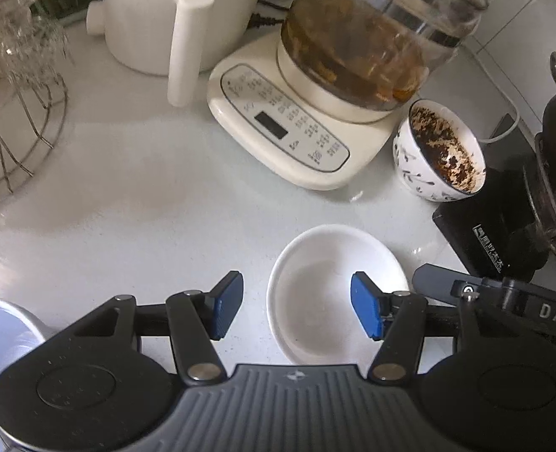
Out of the white appliance located at (181, 4) and the spot at (249, 130), which one is the farther away?
=> spot at (249, 130)
Out of the patterned bowl located at (441, 151) and the empty white bowl located at (332, 290), which one is the farther away?
=> patterned bowl
Out of the spot at (153, 300) and the spot at (313, 112), which one is the farther away?
=> spot at (313, 112)
